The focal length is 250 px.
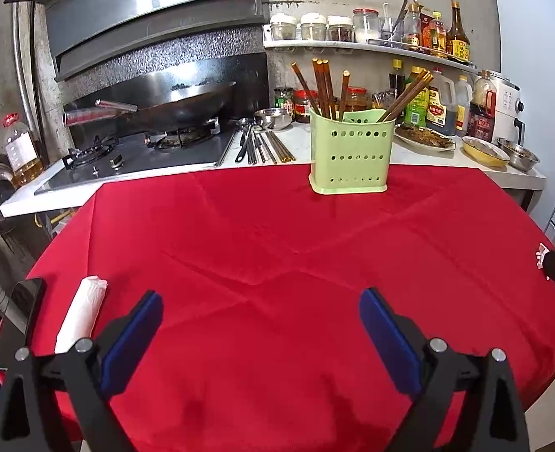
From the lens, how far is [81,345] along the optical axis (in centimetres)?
5.8

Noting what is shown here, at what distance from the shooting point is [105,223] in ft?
1.276

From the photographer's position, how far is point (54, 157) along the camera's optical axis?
0.891 metres

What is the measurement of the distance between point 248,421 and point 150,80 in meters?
1.034

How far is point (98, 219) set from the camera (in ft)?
1.321

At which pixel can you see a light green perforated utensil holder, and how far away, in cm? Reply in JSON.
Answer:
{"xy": [350, 154], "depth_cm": 38.6}

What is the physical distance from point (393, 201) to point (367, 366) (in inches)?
11.60

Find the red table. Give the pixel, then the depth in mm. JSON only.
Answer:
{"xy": [261, 260], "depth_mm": 310}

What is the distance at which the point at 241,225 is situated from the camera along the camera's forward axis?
36.8 cm

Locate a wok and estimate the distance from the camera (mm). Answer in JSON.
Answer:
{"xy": [179, 104], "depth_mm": 522}

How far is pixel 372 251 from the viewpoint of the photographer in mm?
313

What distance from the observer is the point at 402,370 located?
0.220 ft

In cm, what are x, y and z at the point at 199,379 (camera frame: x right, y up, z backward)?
(-6.8, -13.9, -18.9)

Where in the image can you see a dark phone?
(28,300)

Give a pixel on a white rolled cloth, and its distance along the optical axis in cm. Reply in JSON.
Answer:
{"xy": [81, 312], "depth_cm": 20.6}

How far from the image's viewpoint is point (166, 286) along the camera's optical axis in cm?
27.8

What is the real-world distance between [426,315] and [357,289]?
8.8 cm

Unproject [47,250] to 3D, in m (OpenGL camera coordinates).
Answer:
(-0.434, -0.047, -0.327)

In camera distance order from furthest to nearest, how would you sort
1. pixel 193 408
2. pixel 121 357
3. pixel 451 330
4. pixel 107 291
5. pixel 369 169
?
pixel 369 169
pixel 107 291
pixel 451 330
pixel 193 408
pixel 121 357

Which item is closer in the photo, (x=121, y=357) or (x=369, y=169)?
(x=121, y=357)

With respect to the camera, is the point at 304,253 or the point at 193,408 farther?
the point at 304,253

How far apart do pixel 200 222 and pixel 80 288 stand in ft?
0.673
